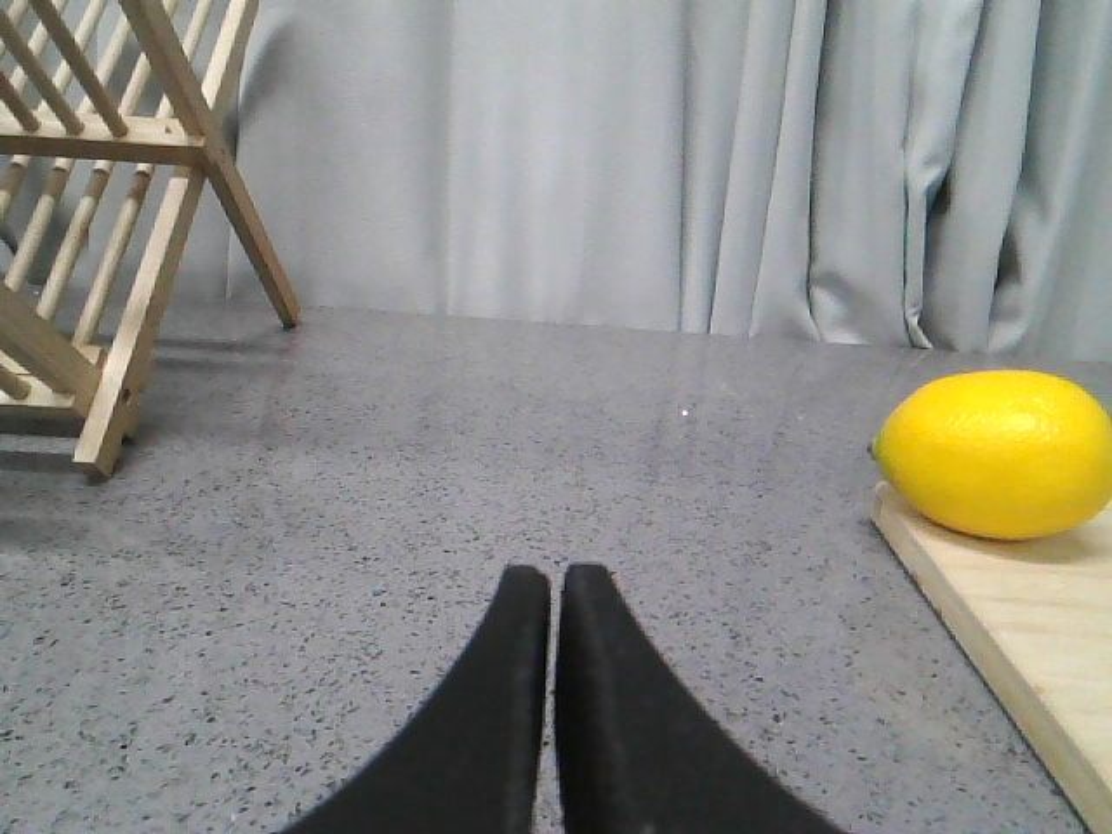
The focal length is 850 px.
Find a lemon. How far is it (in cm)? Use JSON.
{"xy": [994, 452], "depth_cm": 32.1}
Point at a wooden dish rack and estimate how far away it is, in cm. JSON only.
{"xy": [165, 252], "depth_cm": 43.0}
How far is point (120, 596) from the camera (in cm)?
30.4
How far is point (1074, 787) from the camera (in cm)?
23.6
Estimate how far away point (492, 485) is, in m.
0.410
